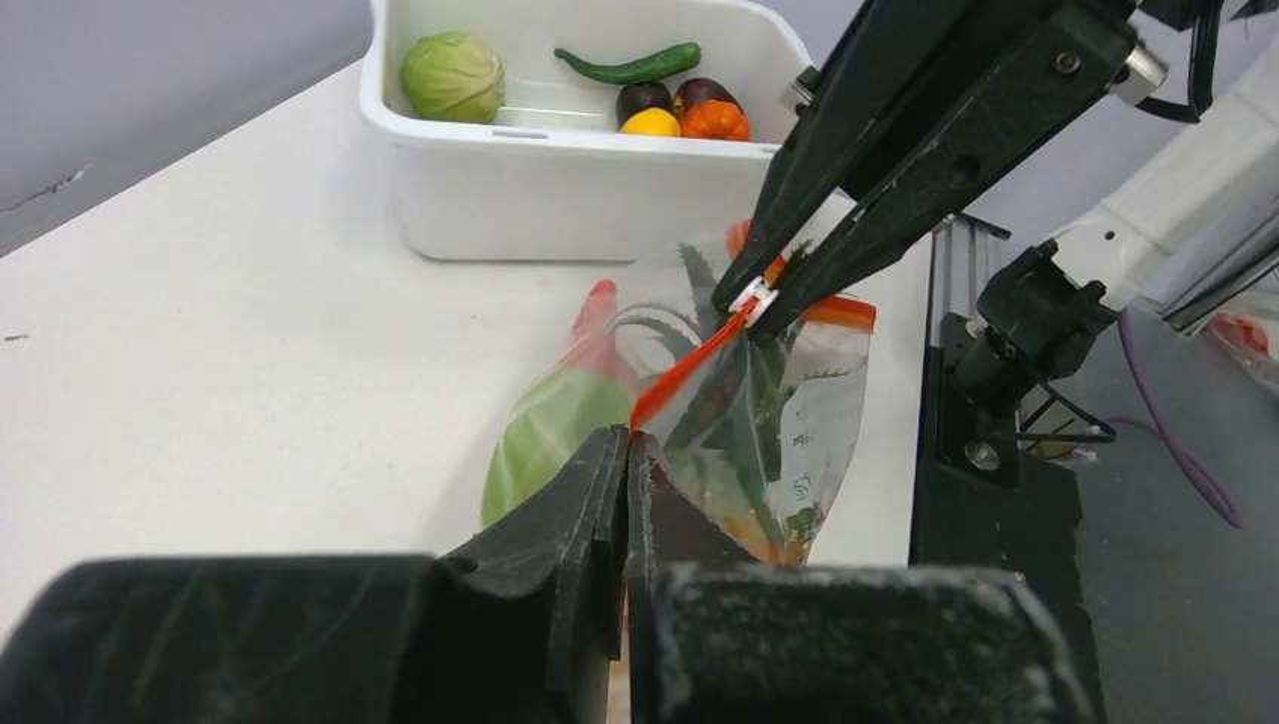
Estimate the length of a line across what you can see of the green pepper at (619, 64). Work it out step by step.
Actual size ≈ 14.1 cm
Edge pixels: (574, 67), (699, 61)
Size in pixels = √((699 − 574)² + (67 − 61)²) = 125 px
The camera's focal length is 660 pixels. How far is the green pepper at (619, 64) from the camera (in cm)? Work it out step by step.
Depth = focal length × actual size / size in pixels = 660 × 14.1 / 125 = 74.4 cm
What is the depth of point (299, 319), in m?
0.500
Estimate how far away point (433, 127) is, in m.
0.447
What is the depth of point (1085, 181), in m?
0.748
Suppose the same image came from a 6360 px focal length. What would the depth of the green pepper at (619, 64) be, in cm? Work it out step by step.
Depth = focal length × actual size / size in pixels = 6360 × 14.1 / 125 = 717.4 cm
